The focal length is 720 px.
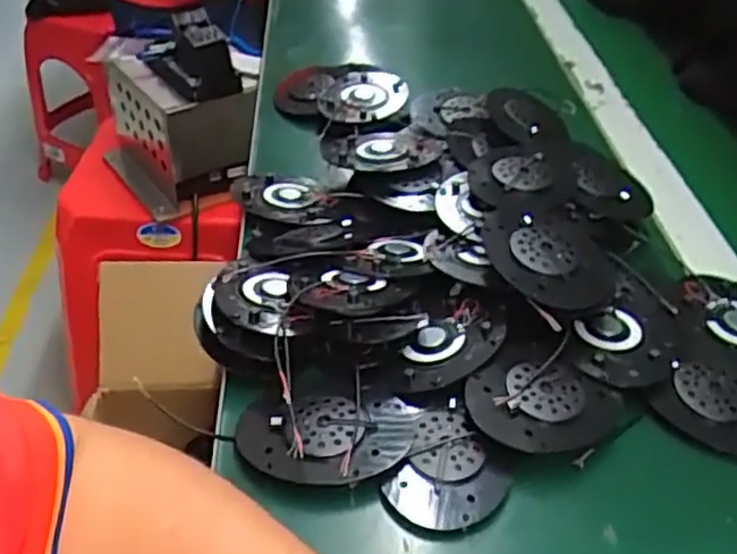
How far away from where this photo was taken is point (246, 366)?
1.256 ft

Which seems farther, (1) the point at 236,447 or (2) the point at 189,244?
(2) the point at 189,244

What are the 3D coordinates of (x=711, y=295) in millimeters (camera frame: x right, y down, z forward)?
(210, 11, 440)

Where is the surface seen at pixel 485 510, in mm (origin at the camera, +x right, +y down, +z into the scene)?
(55, 109, 337)

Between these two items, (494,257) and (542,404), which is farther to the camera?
(494,257)

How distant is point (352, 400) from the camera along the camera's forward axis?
0.374 m

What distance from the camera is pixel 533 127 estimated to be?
1.712 ft

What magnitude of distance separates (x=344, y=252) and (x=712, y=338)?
0.222 meters

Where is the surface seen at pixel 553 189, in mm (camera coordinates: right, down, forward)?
(120, -57, 466)

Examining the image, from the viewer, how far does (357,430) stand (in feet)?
1.164

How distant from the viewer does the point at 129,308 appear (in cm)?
93.0

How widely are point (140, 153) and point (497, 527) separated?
76.6 cm

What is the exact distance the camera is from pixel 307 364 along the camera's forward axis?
39.0 cm

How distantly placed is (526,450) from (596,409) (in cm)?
4.6

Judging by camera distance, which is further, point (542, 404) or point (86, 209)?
point (86, 209)

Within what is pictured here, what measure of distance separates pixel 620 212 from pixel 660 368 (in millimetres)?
135

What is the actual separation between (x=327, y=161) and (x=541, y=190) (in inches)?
6.34

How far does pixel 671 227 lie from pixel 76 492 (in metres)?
0.534

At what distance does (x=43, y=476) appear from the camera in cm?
26.1

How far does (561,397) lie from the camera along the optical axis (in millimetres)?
368

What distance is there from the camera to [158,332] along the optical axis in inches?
36.78

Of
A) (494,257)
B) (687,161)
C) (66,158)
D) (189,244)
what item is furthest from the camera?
(66,158)

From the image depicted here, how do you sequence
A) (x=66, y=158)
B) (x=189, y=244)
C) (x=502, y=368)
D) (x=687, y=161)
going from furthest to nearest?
(x=66, y=158) > (x=189, y=244) > (x=687, y=161) > (x=502, y=368)
